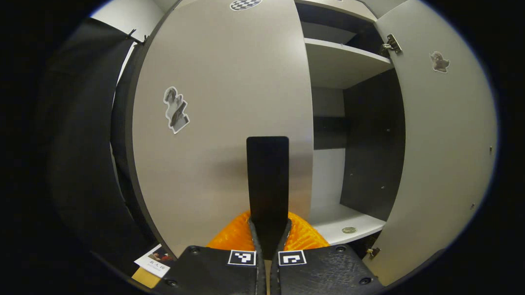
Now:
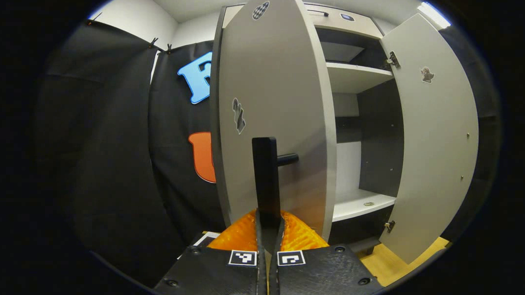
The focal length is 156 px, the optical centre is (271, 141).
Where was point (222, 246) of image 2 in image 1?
on the gripper
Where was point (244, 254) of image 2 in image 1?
on the gripper
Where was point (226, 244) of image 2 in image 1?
on the gripper
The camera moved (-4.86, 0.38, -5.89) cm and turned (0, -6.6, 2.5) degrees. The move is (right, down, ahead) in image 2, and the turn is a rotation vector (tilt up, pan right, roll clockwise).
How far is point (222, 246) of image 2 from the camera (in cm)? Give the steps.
In image 1: it moves with the camera, so can't triangulate
Depth by eye ≈ 7.2 cm
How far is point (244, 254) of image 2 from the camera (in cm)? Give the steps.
In image 1: it moves with the camera, so can't triangulate
Depth by eye ≈ 5.9 cm
